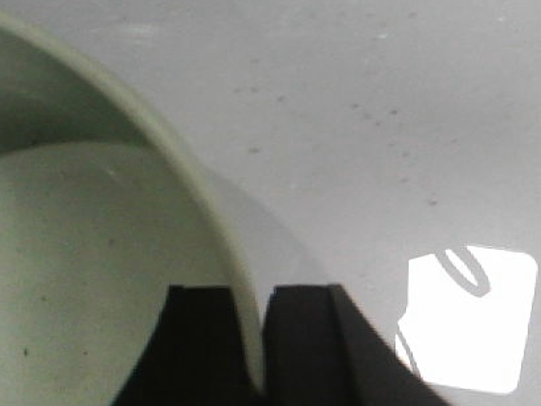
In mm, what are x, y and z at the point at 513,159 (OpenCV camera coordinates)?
(63, -12, 173)

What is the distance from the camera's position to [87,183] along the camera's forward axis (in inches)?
6.28

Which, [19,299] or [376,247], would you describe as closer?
[19,299]

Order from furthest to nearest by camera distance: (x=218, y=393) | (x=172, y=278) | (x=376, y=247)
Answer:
(x=376, y=247)
(x=172, y=278)
(x=218, y=393)

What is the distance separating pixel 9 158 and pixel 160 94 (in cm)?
4.3

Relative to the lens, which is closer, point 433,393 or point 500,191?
point 433,393

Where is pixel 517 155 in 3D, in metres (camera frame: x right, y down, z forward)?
(0.064, -0.013, 0.173)

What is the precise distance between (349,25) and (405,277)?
0.228 ft

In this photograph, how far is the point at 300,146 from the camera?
6.97 inches

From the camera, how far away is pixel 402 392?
0.275 ft

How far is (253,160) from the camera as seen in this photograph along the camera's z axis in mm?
179

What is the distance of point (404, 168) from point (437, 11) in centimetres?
4.2

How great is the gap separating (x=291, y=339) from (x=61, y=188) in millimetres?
85

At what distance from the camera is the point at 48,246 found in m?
0.159

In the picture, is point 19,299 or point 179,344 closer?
point 179,344

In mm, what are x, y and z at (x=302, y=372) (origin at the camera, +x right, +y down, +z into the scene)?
(4, 23, 91)

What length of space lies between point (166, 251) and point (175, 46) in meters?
0.056

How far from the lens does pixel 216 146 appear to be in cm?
17.9

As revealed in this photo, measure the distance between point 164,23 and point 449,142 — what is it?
0.270 feet

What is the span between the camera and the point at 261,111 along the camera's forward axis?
0.176 m

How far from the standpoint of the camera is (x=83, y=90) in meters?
0.161

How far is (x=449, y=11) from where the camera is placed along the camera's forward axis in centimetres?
16.7

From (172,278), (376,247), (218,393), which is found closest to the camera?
(218,393)
